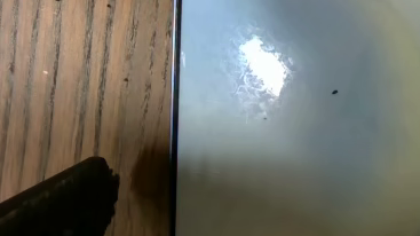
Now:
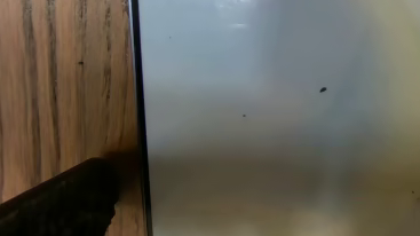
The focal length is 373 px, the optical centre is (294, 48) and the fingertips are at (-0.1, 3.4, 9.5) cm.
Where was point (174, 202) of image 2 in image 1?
[196, 206]
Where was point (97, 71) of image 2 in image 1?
[139, 87]
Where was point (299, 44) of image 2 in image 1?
[308, 52]
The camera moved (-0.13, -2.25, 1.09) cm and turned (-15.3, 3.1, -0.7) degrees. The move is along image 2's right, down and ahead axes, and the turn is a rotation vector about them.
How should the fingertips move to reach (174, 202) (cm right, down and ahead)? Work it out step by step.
Match in image 1: (196, 206)
Lens distortion: small
With the camera's turn undone = (196, 206) rotated by (15.3, -3.1, 0.7) degrees = (181, 98)
Parallax in y = 98 − 202 = -104 px
Pixels from centre = 98 − 48 = 50 px
Depth = (focal length × move down − pixels from centre × move ahead) ÷ parallax = (373 × (-2.25) − 50 × 1.09) ÷ (-104) = (-839.25 − 54.5) ÷ (-104) = -893.75 ÷ (-104) = 8.6 cm
Right of the camera = (x − centre x) × depth ÷ focal length = (174 − 294) × 8.6 ÷ 373 = -2.8 cm
Down from the camera = (y − centre y) × depth ÷ focal length = (202 − 48) × 8.6 ÷ 373 = 3.6 cm
Offset = (right, down, depth) − fingertips = (-2.8, 3.6, 8.6) − (-0.1, 3.4, 9.5) = (-2.7, 0.2, -0.9) cm
Would the fingertips close on that exact spot? maybe
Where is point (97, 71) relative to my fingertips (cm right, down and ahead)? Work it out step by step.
Match in image 1: (139, 87)
Lens distortion: small
With the camera's turn undone = (139, 87) rotated by (15.3, -3.1, 0.7) degrees = (113, -16)
Parallax in y = -16 − 71 = -87 px
Pixels from centre = -16 − 48 = -64 px
Depth = (focal length × move down − pixels from centre × move ahead) ÷ parallax = (373 × (-2.25) − (-64) × 1.09) ÷ (-87) = (-839.25 − (-69.76)) ÷ (-87) = -769.49 ÷ (-87) = 8.8 cm
Right of the camera = (x − centre x) × depth ÷ focal length = (97 − 294) × 8.8 ÷ 373 = -4.6 cm
Down from the camera = (y − centre y) × depth ÷ focal length = (71 − 48) × 8.8 ÷ 373 = 0.5 cm
Offset = (right, down, depth) − fingertips = (-4.6, 0.5, 8.8) − (-0.1, 3.4, 9.5) = (-4.5, -2.9, -0.7) cm
Would the fingertips close on that exact spot? no
